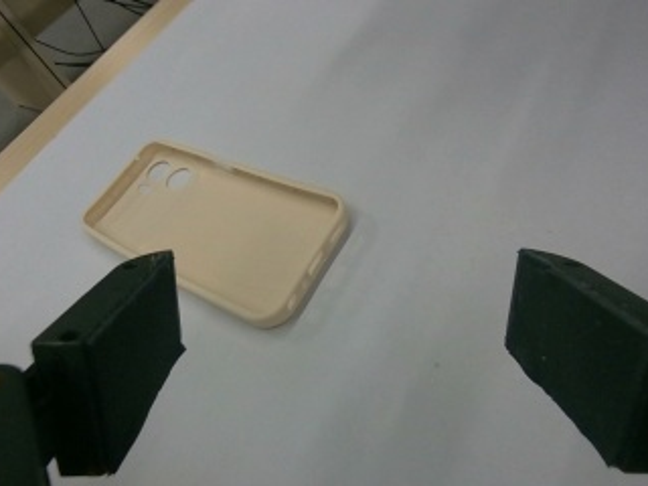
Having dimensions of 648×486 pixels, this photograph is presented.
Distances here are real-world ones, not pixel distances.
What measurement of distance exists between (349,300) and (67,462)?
157mm

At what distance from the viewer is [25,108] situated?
1876mm

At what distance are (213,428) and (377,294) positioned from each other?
0.310 ft

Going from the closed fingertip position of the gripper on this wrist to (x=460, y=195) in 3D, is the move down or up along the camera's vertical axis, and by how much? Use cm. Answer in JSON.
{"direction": "up", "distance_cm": 3.1}

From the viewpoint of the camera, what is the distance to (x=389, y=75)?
29.3cm

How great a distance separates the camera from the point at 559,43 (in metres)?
0.267

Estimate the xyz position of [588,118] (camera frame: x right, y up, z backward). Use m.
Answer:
(0.137, 0.065, -0.232)

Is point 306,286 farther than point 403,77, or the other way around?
point 403,77

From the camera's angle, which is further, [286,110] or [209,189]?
[286,110]

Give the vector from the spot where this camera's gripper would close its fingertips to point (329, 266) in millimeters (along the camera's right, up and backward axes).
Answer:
(-4, -5, -109)

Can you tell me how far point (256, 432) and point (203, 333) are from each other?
0.058 m

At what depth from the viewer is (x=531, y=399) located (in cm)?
16.7

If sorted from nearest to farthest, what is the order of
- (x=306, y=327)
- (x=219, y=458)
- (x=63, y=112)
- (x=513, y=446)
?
(x=513, y=446), (x=219, y=458), (x=306, y=327), (x=63, y=112)

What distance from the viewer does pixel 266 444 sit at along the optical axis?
0.594 feet

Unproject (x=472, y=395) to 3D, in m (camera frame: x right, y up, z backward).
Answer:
(0.058, -0.060, -0.173)

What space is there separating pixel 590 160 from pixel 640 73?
67mm

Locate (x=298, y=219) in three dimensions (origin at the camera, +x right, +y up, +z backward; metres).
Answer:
(-0.014, 0.013, -0.244)

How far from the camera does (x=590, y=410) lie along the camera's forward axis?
0.064m

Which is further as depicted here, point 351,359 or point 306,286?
point 306,286

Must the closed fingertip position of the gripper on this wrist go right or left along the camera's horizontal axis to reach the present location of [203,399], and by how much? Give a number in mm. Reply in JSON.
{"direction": "left", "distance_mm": 62}

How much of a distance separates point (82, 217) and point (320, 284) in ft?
0.560

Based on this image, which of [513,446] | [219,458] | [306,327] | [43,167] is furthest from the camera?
[43,167]

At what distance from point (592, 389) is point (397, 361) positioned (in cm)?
12.7

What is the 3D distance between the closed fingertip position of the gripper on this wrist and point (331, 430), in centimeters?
9.6

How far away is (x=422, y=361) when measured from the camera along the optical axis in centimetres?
18.5

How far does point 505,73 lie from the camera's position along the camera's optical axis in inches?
10.42

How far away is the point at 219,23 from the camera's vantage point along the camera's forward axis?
398 mm
